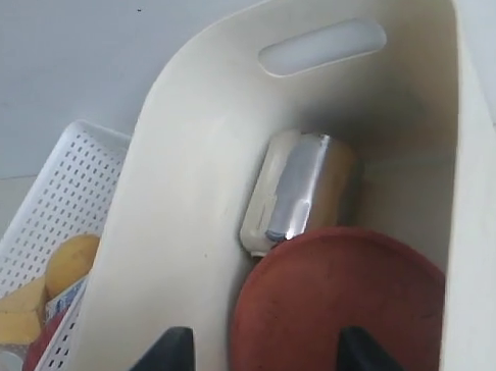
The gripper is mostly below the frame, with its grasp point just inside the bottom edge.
sideways move to the round brown plate at (308, 324)	1 in to the right
the round brown plate at (308, 324) offset from the gripper tips along pointing direction	6 in
fingers to the shiny steel cup at (297, 195) forward along the gripper's pointing direction	8 in
